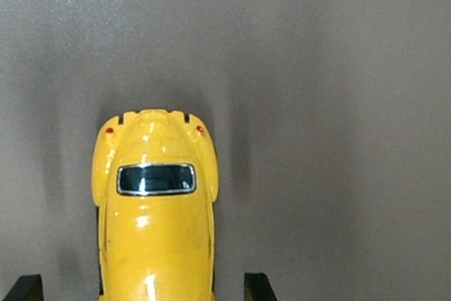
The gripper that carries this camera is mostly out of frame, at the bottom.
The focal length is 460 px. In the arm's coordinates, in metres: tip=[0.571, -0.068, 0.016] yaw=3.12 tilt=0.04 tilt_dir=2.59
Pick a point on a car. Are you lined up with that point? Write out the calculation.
Car: pixel (154, 245)
Going straight down, the gripper lands at: (144, 288)
Error right in the picture ≈ 0.004 m
Error up in the picture ≈ 0.018 m
Picture right, in the arm's axes = (cos(yaw), sin(yaw)) = (cos(3.12), sin(3.12)) = (-1.000, 0.022)
Picture up, in the arm's axes = (-sin(yaw), cos(yaw)) = (-0.022, -1.000)
Move = error right × picture right + error up × picture up = 0.004 × (-1.000, 0.022) + 0.018 × (-0.022, -1.000) = (-0.004, -0.018) m
New position = tip + move = (0.571, -0.068) + (-0.004, -0.018) = (0.567, -0.086) m
Length of the move = √((-0.004)² + (-0.018)²) = 0.018 m
Lined up (within 0.02 m)? 0.018 < 0.02, so yes
